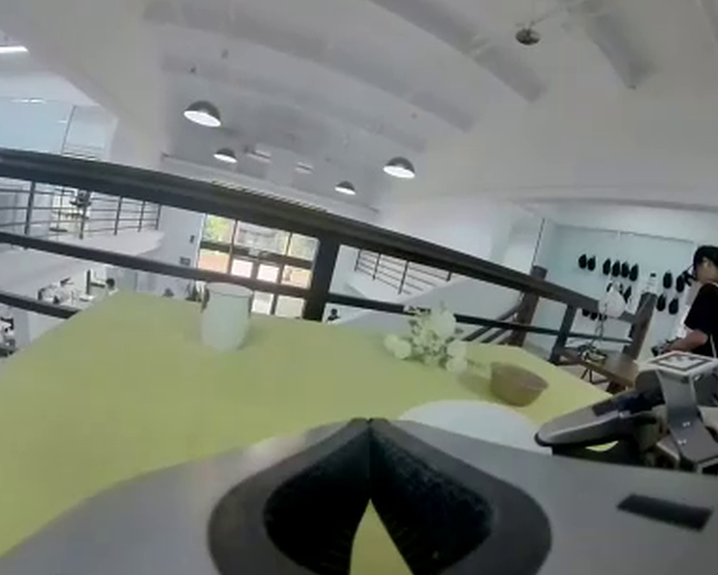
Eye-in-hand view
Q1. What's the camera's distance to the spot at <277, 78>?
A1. Maybe 386.7 cm.

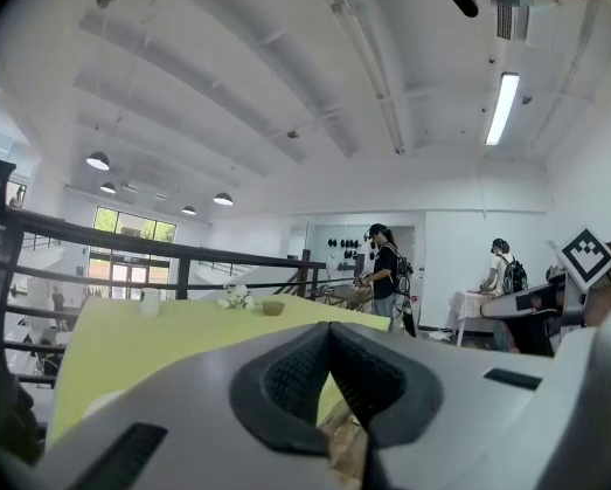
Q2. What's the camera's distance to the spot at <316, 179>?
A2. Maybe 409.6 cm.

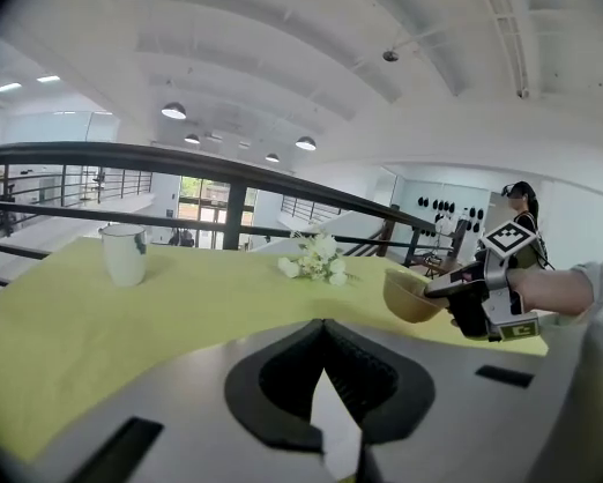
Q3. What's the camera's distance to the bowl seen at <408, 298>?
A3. Maybe 23.1 cm.

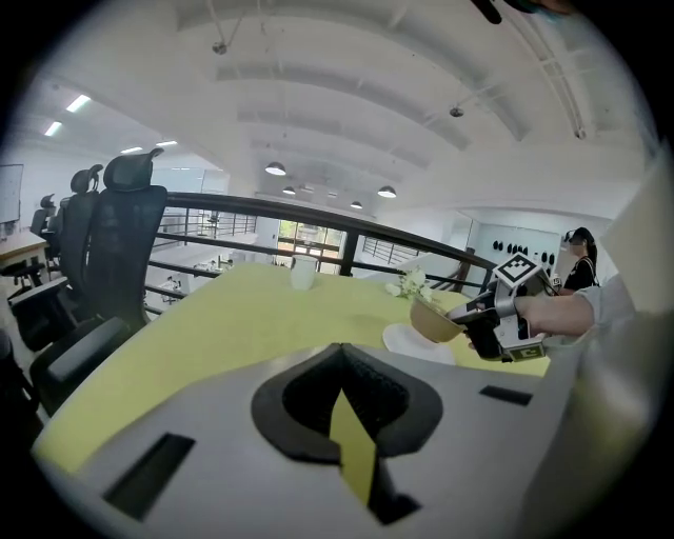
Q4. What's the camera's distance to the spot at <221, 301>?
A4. Maybe 29.7 cm.

